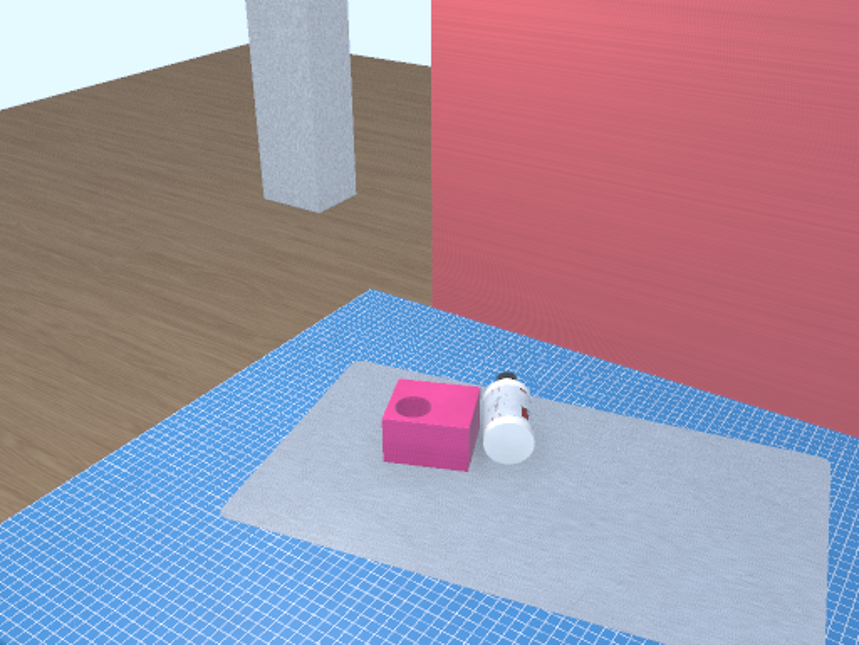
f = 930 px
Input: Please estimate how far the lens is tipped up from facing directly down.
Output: 61 deg
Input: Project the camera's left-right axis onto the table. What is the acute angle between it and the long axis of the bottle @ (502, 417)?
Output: 87 deg
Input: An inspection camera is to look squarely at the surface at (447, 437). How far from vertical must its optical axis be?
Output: 90 deg
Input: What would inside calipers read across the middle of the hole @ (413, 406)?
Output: 4.5 centimeters
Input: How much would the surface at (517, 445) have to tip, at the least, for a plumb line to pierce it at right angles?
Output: 90 deg
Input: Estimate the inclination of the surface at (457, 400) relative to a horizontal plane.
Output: 0 deg
